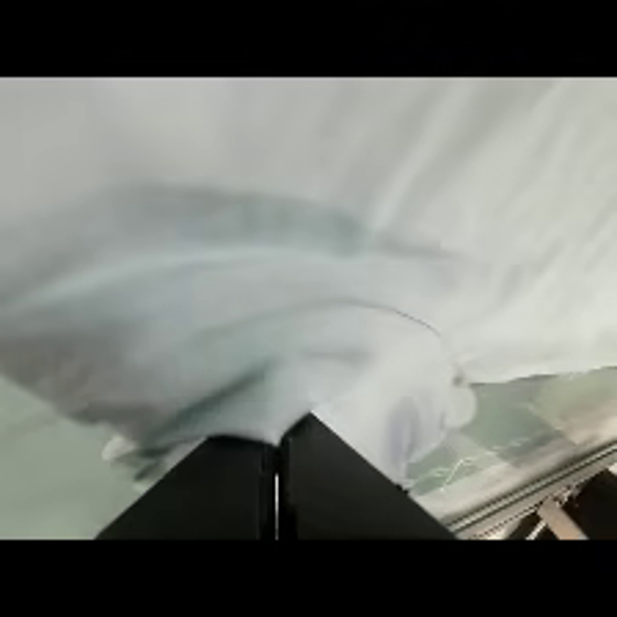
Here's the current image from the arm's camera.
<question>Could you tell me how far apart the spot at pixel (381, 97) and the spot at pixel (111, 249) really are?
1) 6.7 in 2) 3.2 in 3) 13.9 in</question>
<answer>2</answer>
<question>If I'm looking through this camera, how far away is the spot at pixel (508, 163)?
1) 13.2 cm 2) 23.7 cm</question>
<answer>2</answer>
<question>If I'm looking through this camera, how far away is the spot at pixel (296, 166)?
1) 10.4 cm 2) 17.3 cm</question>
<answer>2</answer>
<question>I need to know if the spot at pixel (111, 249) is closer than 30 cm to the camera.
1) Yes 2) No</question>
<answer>1</answer>
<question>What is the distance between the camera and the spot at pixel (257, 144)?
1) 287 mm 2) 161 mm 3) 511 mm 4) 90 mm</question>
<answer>2</answer>
